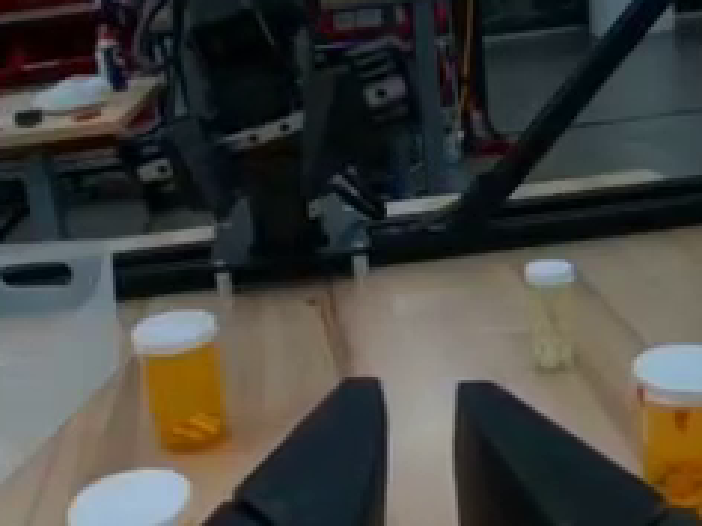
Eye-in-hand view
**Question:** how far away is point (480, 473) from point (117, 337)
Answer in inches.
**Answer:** 22.1 inches

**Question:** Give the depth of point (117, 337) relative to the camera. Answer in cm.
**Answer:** 62.7 centimetres

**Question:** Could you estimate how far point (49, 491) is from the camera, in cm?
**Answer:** 49.2 centimetres

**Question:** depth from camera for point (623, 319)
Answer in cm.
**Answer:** 61.7 centimetres

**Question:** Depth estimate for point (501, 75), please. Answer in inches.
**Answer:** 196.0 inches

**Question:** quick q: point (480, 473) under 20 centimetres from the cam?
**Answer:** yes

